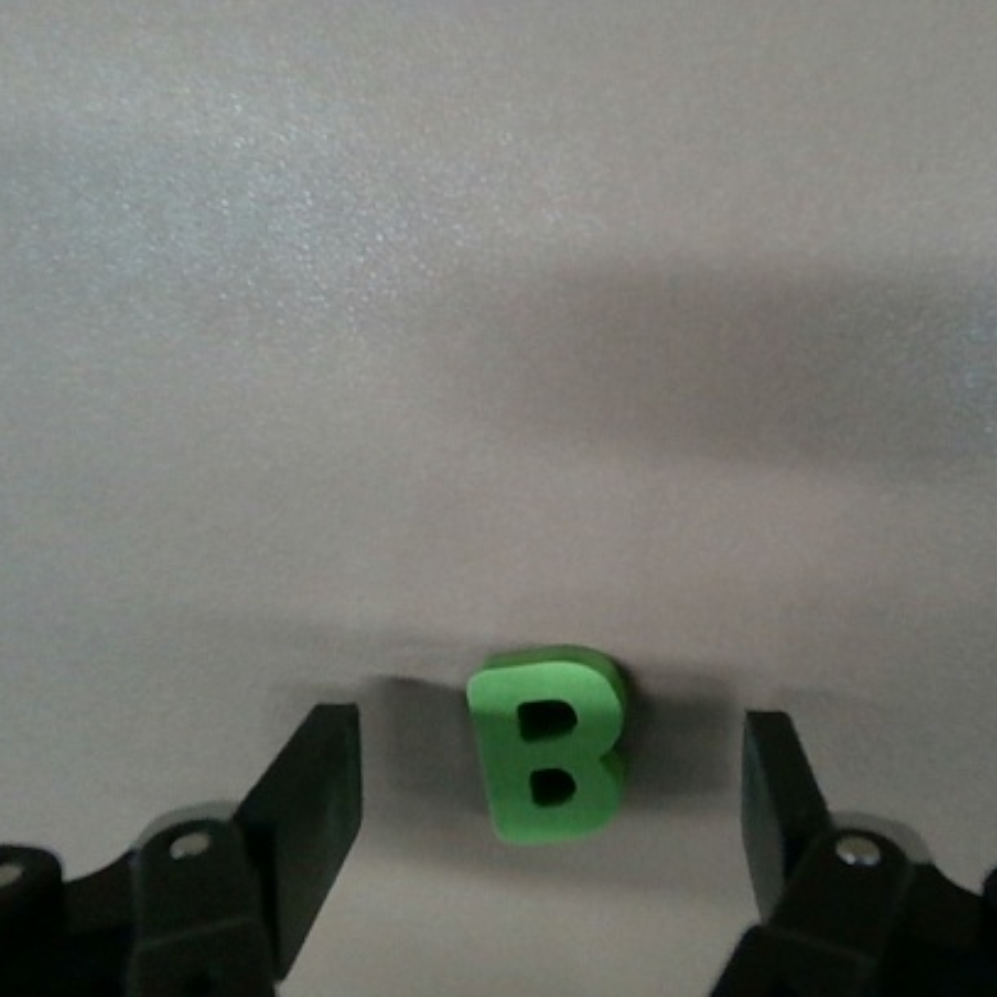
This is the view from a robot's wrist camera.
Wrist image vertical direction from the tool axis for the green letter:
up
